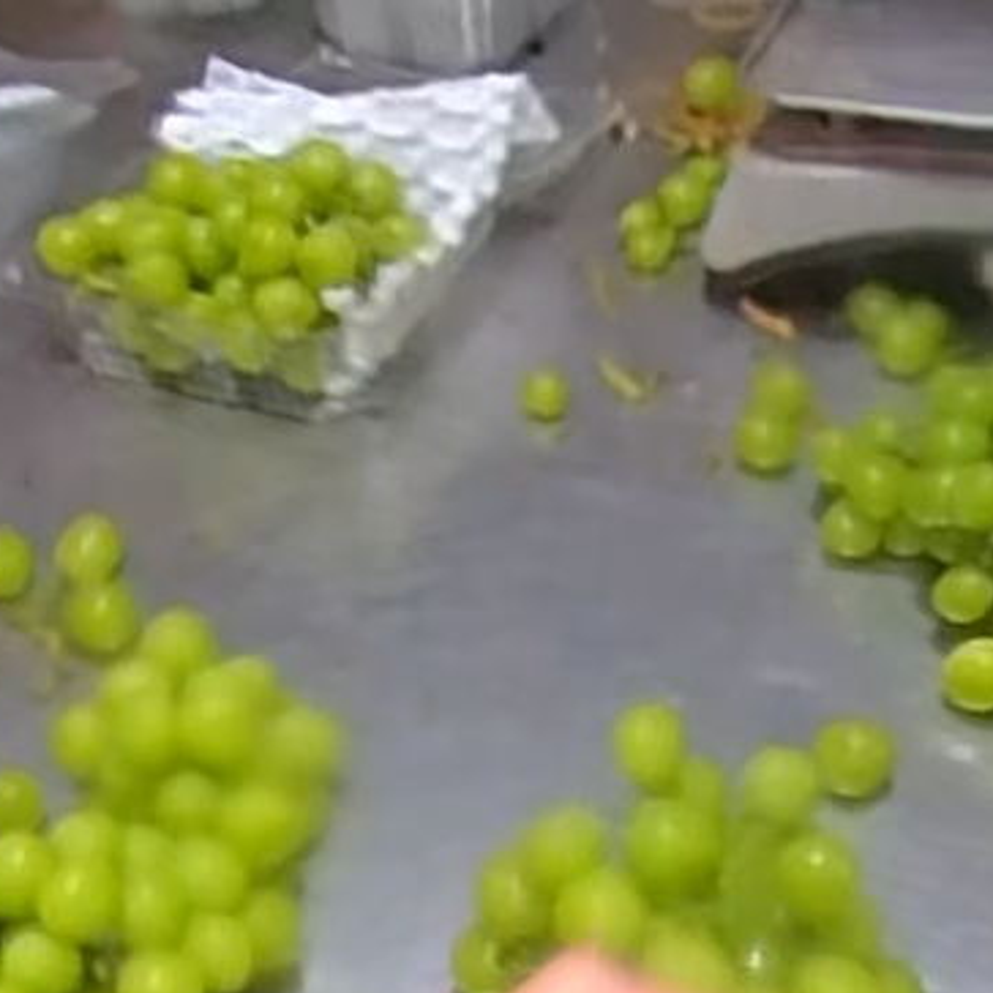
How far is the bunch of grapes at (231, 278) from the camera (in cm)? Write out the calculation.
Edge pixels: (35, 237), (429, 237)
Physical span ~ 17.4 cm
Apparent span = 429 - 35 = 394 px
Focal length ~ 1770 px
Depth = focal length * physical span / apparent span = 1770 * 17.4 / 394 = 78.2 cm
